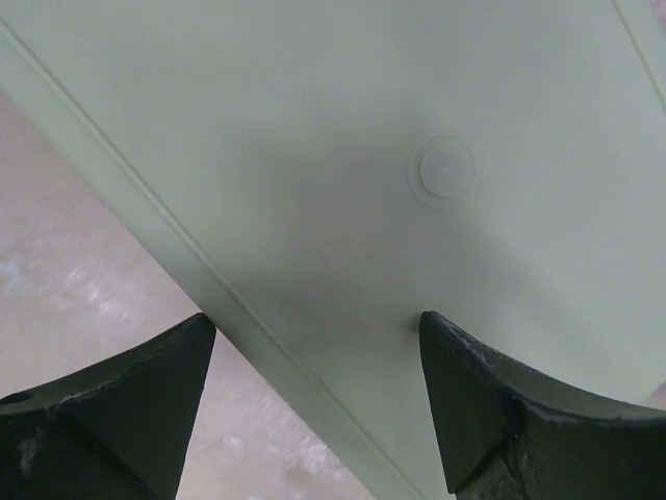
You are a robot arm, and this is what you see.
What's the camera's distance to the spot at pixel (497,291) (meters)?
0.171 meters

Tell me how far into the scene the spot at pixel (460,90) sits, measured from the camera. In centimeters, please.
15.7 centimeters

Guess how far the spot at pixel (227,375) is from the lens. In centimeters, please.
22.6 centimeters

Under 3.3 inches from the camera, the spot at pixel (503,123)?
nope

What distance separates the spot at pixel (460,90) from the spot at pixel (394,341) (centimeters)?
10.2 centimeters

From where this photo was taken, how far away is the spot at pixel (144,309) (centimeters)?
21.3 centimeters

